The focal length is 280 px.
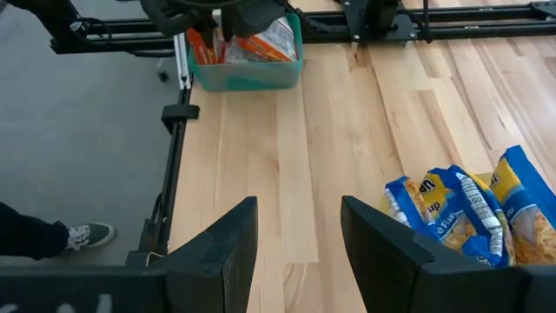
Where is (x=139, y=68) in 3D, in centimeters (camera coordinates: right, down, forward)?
(-85.6, -57.1, 176.2)

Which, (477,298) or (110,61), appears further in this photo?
(110,61)

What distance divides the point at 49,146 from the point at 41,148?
0.043m

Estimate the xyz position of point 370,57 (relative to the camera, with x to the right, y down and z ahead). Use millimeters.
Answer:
(183, -194, 537)

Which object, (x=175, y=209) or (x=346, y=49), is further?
(x=346, y=49)

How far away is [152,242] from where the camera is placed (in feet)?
1.103

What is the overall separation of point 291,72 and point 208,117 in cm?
15.6

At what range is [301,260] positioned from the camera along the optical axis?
35.8cm

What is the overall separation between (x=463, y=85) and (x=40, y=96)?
2.097m

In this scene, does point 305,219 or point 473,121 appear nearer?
point 305,219

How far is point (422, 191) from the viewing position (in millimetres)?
306

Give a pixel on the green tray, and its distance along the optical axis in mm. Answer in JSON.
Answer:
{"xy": [248, 77], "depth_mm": 467}

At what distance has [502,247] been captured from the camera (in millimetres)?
246

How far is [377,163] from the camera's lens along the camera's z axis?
1.389 feet

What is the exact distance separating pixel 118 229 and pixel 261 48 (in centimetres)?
117.7

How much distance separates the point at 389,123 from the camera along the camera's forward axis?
18.08 inches

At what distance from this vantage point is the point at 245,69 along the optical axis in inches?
17.80

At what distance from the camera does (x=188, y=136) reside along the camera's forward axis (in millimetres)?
455
